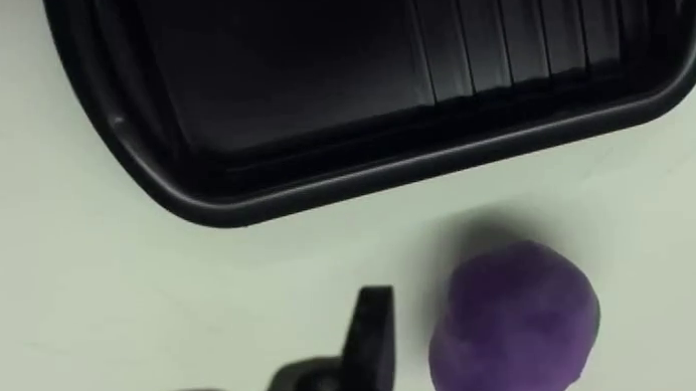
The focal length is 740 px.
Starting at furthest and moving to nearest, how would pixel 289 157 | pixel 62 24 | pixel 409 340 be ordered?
pixel 409 340
pixel 289 157
pixel 62 24

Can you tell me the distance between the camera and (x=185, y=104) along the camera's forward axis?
0.317m

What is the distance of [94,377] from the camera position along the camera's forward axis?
361 mm

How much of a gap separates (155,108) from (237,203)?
0.050 m

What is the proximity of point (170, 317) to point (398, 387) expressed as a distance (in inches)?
4.58

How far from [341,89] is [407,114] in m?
0.030

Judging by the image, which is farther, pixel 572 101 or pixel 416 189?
pixel 416 189

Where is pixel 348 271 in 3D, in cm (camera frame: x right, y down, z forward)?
(0.1, 3.6, 35.0)

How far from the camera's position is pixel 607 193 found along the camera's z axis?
0.343m

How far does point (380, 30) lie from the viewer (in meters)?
0.308

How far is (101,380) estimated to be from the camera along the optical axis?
362 mm

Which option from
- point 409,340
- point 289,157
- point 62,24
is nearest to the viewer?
point 62,24

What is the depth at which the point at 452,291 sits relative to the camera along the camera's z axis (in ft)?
1.034

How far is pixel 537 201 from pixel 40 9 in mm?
223

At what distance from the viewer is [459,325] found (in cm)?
30.1

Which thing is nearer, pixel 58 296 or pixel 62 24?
pixel 62 24

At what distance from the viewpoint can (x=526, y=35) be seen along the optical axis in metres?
0.309

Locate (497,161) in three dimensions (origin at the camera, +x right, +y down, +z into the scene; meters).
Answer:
(0.069, -0.016, 0.336)

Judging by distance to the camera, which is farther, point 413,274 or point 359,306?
point 413,274

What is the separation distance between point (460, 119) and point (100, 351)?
0.197 meters

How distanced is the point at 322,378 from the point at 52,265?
0.842 feet

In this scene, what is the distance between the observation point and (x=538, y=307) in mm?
290

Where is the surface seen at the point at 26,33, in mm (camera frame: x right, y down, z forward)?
(-124, -63, 310)
